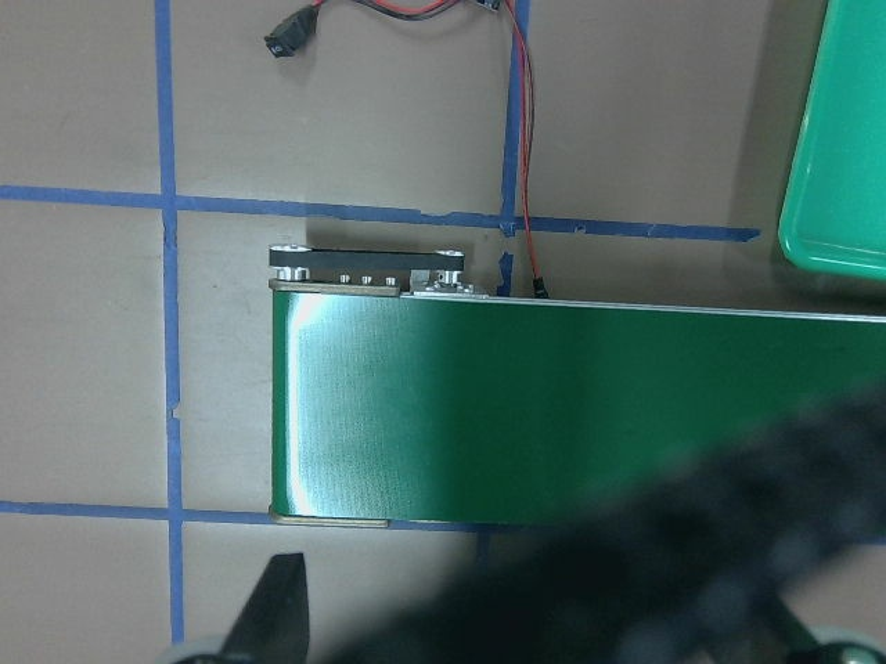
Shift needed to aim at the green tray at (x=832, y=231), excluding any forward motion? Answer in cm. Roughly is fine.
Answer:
27 cm to the right; 10 cm up
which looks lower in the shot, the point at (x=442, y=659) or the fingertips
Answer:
the point at (x=442, y=659)
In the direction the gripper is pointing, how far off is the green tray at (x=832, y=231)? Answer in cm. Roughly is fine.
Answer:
32 cm
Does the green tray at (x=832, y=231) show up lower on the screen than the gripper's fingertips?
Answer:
no
